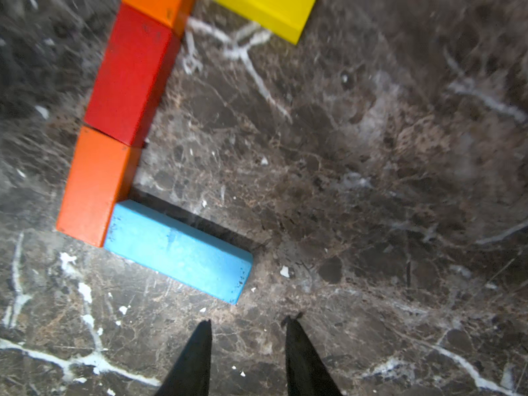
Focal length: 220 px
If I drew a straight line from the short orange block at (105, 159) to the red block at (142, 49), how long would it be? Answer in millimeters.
approx 59 millimetres
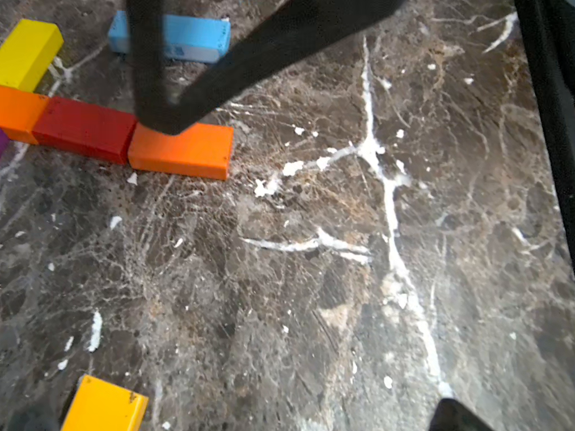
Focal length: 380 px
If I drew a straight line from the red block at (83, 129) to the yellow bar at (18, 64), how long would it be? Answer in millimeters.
approx 76 millimetres
